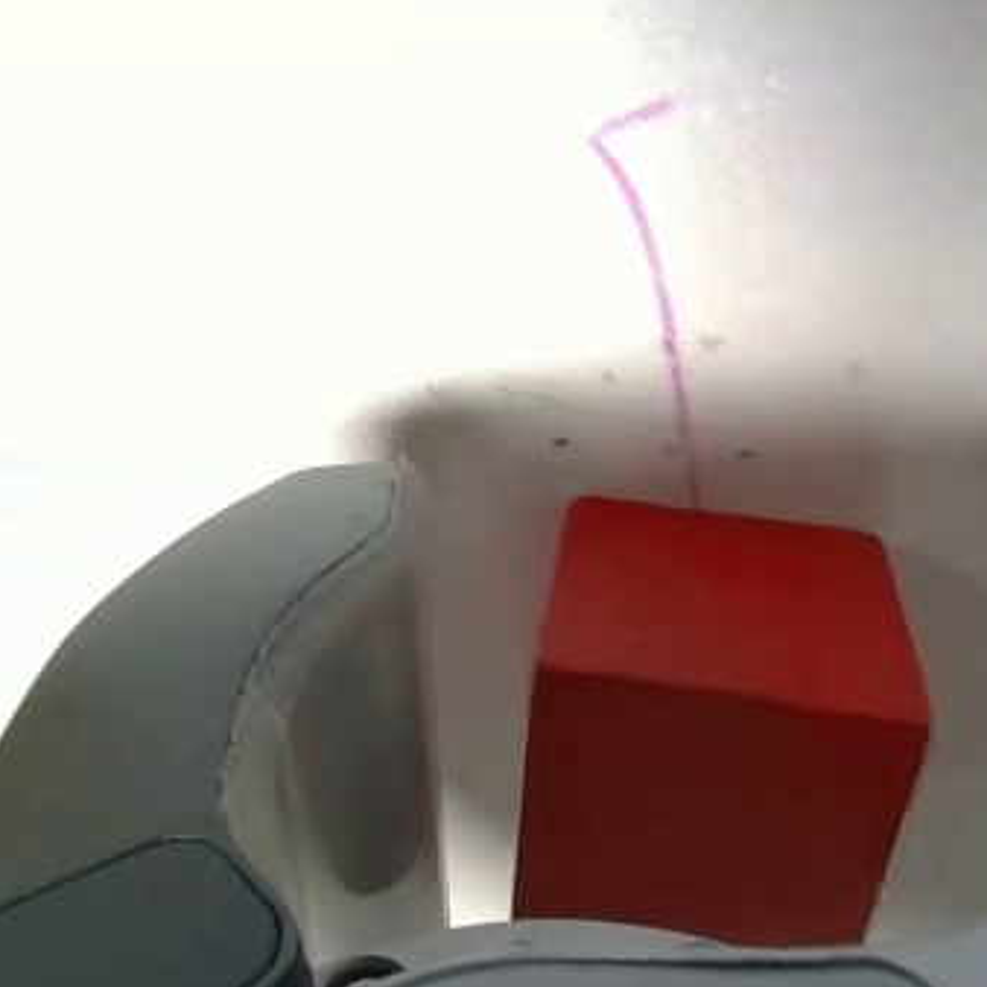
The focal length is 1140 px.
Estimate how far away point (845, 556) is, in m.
0.137
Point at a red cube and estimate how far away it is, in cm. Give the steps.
Location: (728, 696)
Opposite edges: (534, 704), (925, 753)
Apparent size = sqrt((925 - 534)^2 + (753 - 704)^2) = 394 px
Real size ≈ 3.9 cm
Distance = focal length * real size / apparent size = 1140 * 3.9 / 394 = 11.3 cm
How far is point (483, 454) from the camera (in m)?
0.149
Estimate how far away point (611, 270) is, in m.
0.133
